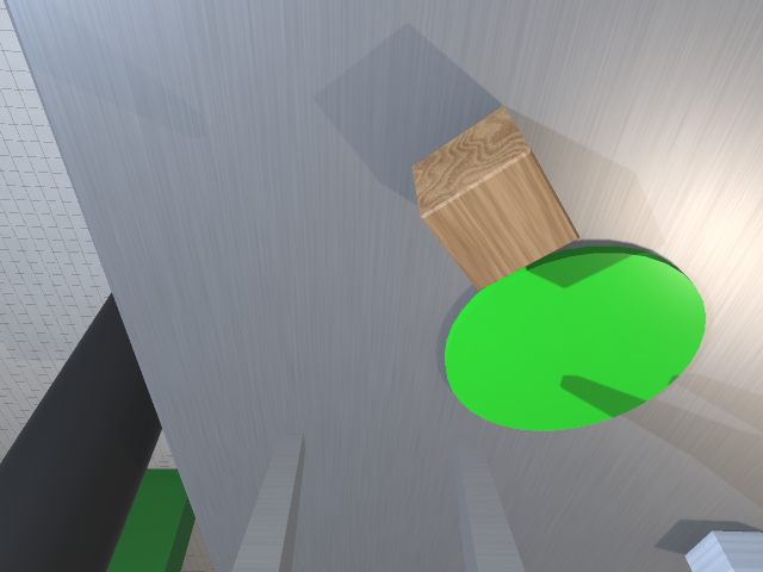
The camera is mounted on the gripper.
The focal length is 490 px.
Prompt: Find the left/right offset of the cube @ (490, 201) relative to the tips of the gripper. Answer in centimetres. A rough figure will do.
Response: 3 centimetres to the right

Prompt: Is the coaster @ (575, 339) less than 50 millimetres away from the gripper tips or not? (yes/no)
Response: No

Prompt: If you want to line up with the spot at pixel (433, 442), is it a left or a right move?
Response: Right

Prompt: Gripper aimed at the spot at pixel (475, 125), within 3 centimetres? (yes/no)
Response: No

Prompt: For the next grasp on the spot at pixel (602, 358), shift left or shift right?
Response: Right

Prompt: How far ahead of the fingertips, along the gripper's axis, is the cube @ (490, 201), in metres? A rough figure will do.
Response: About 0.04 metres

